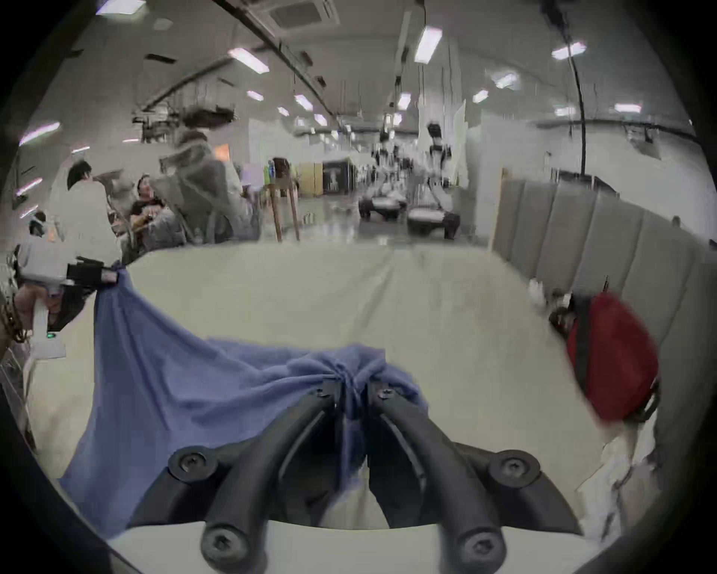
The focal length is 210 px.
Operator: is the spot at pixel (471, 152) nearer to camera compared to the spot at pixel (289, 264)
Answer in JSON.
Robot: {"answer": false}
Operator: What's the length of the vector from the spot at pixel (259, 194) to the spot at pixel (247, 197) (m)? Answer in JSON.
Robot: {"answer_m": 0.13}
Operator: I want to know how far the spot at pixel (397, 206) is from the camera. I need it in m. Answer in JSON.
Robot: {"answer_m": 3.42}
